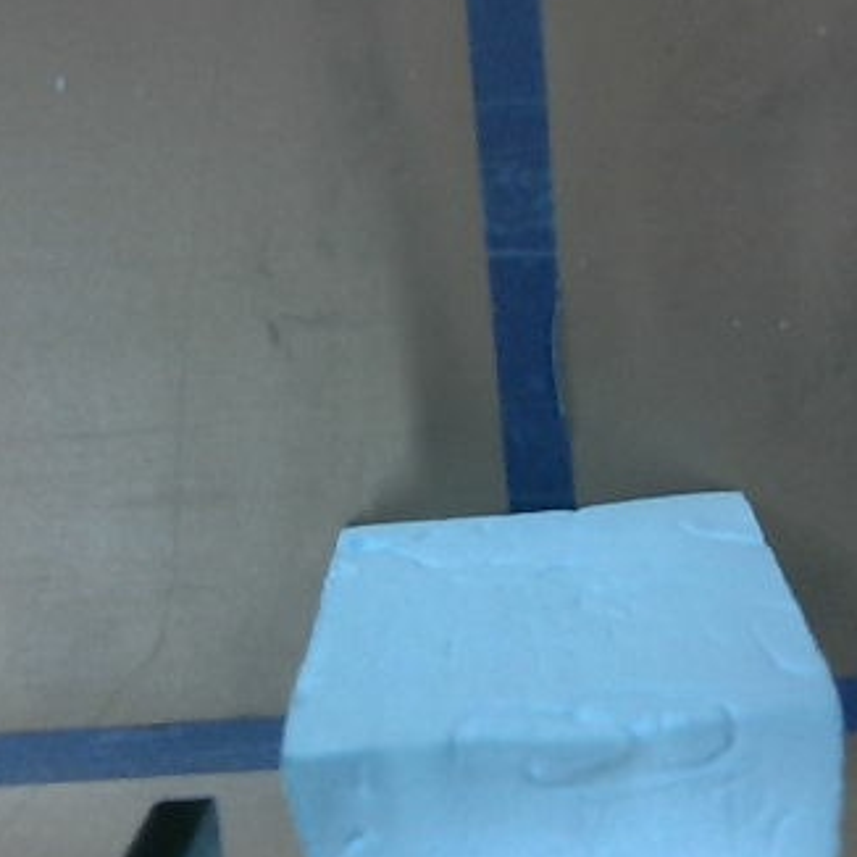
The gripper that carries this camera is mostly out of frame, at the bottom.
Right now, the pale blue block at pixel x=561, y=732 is 4cm from the gripper tips.
